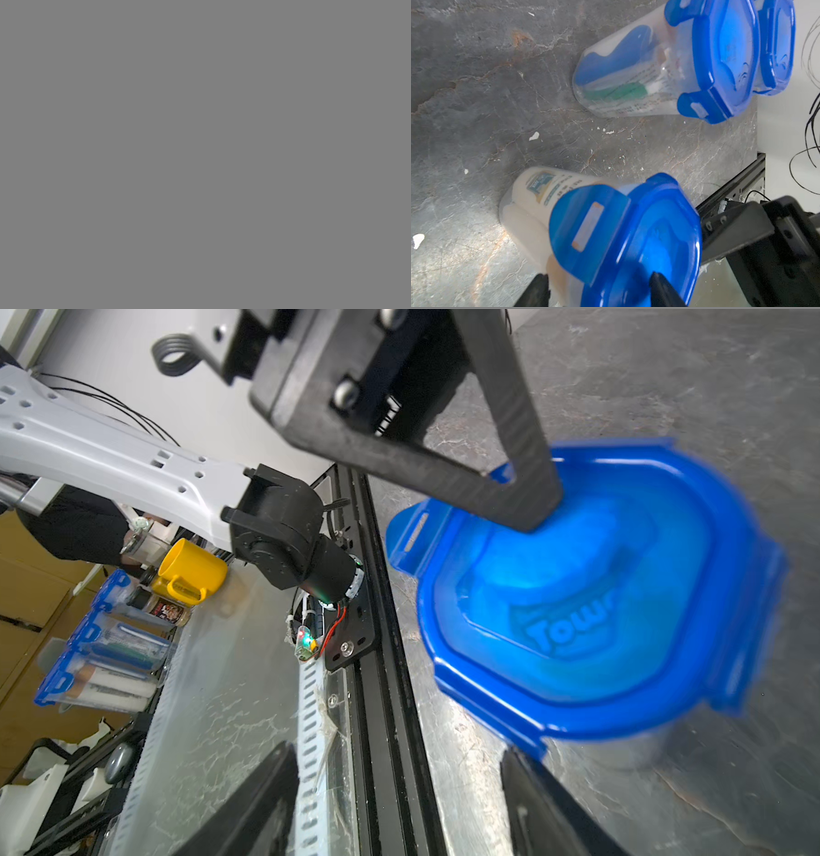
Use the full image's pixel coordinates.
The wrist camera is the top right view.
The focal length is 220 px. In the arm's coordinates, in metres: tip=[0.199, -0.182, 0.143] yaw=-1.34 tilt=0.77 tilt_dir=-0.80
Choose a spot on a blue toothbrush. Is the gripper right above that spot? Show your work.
Blue toothbrush: pixel (612, 55)
Where the gripper would land: (597, 281)
Offset right in the image ≈ 0.077 m
Offset up in the image ≈ 0.121 m
Image right, in the arm's axes = (cos(yaw), sin(yaw)) = (cos(-1.34), sin(-1.34)) = (0.229, -0.973)
Image up, in the arm's axes = (-sin(yaw), cos(yaw)) = (0.973, 0.229)
Move = offset right × image right + offset up × image up = 0.077 × (0.229, -0.973) + 0.121 × (0.973, 0.229) = (0.135, -0.047) m
New position = tip + move = (0.199, -0.182) + (0.135, -0.047) = (0.334, -0.229) m
Distance to move = √(0.135² + (-0.047)²) = 0.143 m
Lined up (within 0.02 m)? 0.143 ≥ 0.02, so no
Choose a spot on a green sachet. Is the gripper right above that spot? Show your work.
Green sachet: pixel (612, 92)
Where the gripper would land: (597, 281)
Offset right in the image ≈ 0.079 m
Offset up in the image ≈ 0.092 m
Image right, in the arm's axes = (cos(yaw), sin(yaw)) = (cos(-1.34), sin(-1.34)) = (0.229, -0.973)
Image up, in the arm's axes = (-sin(yaw), cos(yaw)) = (0.973, 0.229)
Move = offset right × image right + offset up × image up = 0.079 × (0.229, -0.973) + 0.092 × (0.973, 0.229) = (0.108, -0.056) m
New position = tip + move = (0.199, -0.182) + (0.108, -0.056) = (0.307, -0.238) m
Distance to move = √(0.108² + (-0.056)²) = 0.122 m
Lined up (within 0.02 m)? 0.122 ≥ 0.02, so no
